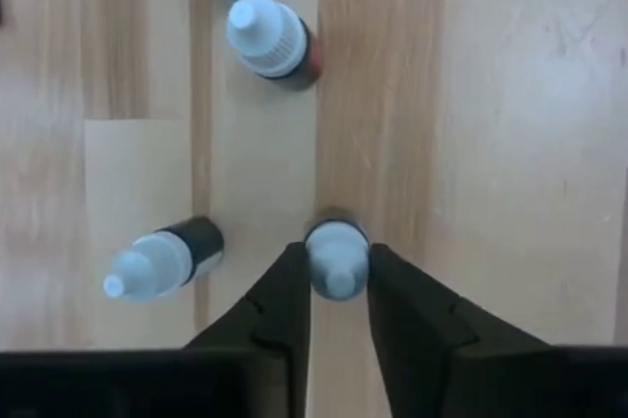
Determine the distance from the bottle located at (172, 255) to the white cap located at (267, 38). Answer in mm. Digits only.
63

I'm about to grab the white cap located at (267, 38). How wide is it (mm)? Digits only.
17

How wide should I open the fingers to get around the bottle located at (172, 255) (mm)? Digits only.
18

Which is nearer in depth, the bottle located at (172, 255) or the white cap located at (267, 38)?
white cap

